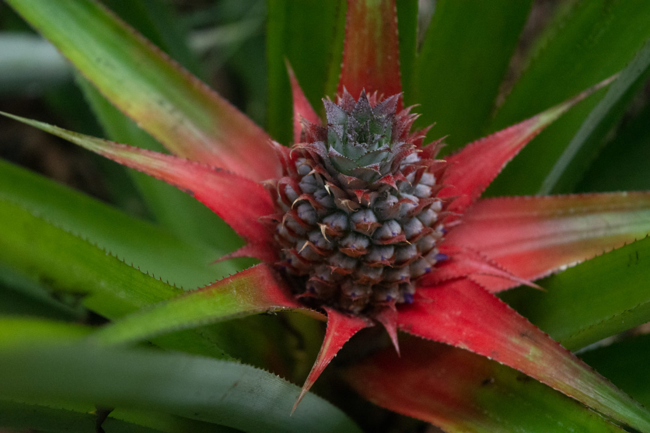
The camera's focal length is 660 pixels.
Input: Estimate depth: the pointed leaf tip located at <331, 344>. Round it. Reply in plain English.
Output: Approximately 24 cm.
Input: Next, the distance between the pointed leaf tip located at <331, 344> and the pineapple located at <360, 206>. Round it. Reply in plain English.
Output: About 5 cm.
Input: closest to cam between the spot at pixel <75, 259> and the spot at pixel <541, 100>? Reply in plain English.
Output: The nearer one is the spot at pixel <75, 259>.
